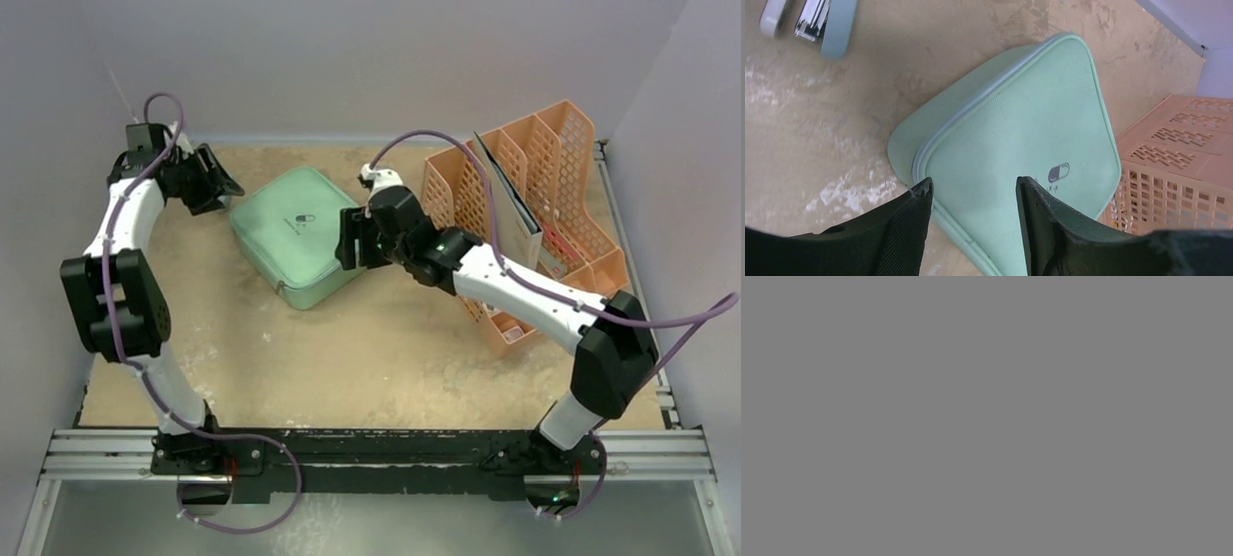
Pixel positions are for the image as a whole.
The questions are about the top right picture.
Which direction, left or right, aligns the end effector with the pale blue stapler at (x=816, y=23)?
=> Left.
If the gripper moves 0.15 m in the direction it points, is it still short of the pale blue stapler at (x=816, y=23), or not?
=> No.
